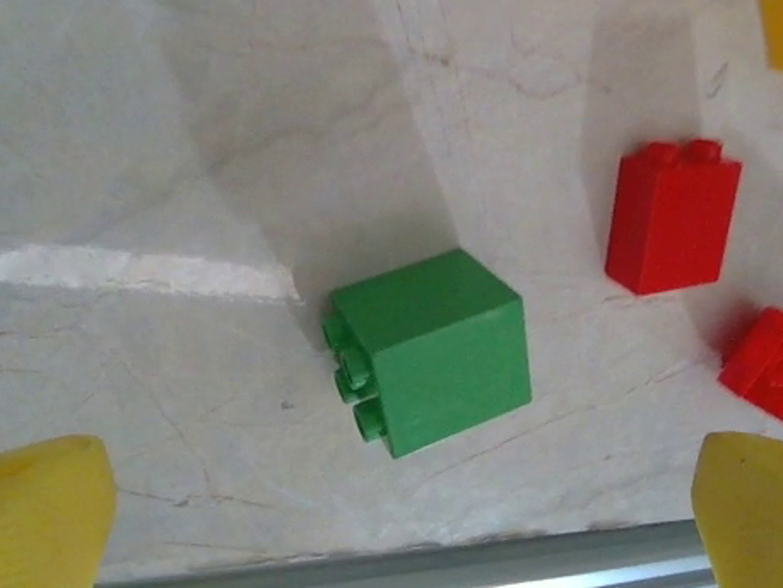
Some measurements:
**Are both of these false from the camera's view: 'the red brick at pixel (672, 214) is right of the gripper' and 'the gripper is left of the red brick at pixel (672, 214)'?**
no

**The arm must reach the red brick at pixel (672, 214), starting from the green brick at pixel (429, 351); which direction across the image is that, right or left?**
right

